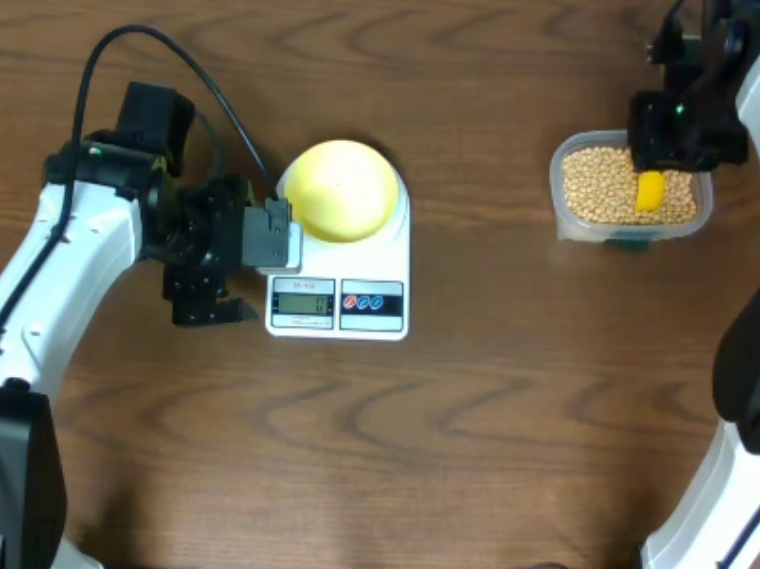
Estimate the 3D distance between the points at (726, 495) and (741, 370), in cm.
10.4
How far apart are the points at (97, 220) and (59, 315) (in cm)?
8.2
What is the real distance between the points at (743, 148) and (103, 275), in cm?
58.5
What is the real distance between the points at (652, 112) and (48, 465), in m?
0.62
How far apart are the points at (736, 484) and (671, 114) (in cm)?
34.0
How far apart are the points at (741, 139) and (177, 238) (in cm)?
51.5
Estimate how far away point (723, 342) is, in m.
0.56
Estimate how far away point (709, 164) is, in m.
0.80
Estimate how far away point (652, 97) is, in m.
0.79
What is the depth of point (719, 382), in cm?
56.1
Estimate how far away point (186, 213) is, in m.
0.72
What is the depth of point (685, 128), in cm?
74.4
